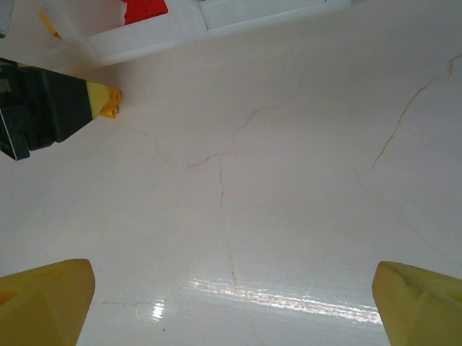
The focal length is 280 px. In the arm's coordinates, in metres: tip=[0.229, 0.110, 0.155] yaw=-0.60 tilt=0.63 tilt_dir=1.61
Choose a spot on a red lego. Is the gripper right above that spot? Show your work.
Red lego: at (140, 10)
Where the gripper would land: (305, 220)
Offset right in the image ≈ -0.145 m
Offset up in the image ≈ 0.188 m
Image right, in the arm's axes = (cos(yaw), sin(yaw)) = (cos(-0.60), sin(-0.60)) = (0.825, -0.565)
Image up, in the arm's axes = (-sin(yaw), cos(yaw)) = (0.565, 0.825)
Move = offset right * image right + offset up * image up = -0.145 * (0.825, -0.565) + 0.188 * (0.565, 0.825) = (-0.013, 0.237) m
New position = tip + move = (0.229, 0.110) + (-0.013, 0.237) = (0.216, 0.347) m
Distance to move = sqrt((-0.013)^2 + 0.237^2) = 0.237 m
Lined up (within 0.02 m)? 0.237 >= 0.02, so no
